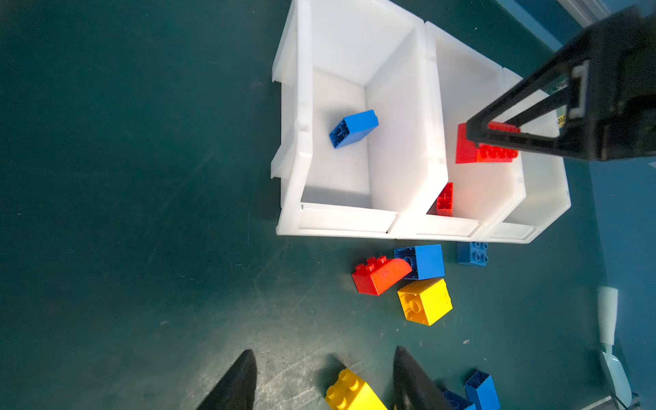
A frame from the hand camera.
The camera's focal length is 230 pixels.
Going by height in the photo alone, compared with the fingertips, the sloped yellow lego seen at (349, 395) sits lower.
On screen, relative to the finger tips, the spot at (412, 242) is higher.
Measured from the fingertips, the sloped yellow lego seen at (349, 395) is 128 millimeters away.
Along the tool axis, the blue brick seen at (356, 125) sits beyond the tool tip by 161 millimeters.
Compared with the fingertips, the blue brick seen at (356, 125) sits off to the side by 32 millimeters to the right.
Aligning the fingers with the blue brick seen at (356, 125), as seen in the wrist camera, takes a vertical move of 63 millimeters up.
